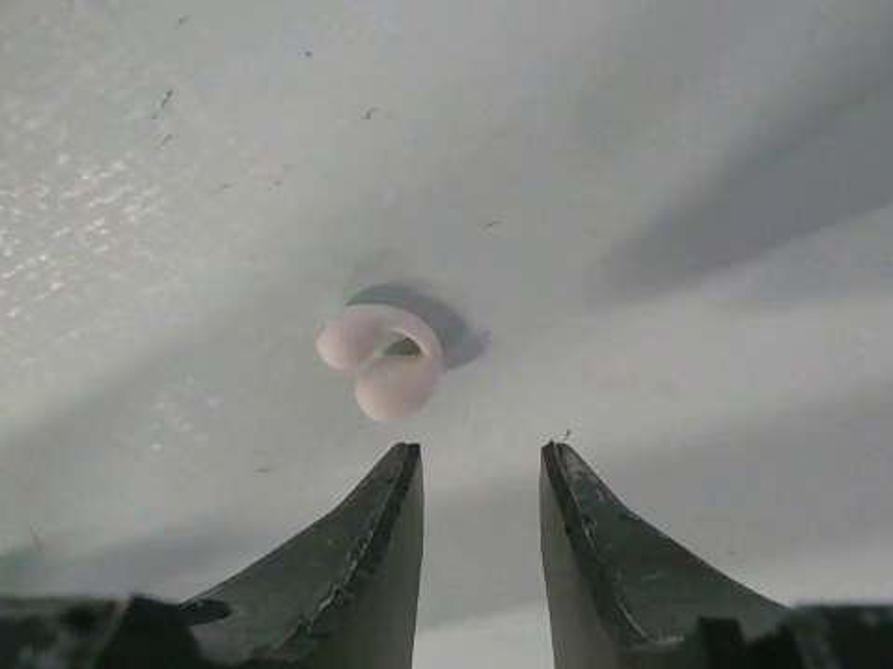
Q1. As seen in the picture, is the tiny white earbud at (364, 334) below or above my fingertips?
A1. above

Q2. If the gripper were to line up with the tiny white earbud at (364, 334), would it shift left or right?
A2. left

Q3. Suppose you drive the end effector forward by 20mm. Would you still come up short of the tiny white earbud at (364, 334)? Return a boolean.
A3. true

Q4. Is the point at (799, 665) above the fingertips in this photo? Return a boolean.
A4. false

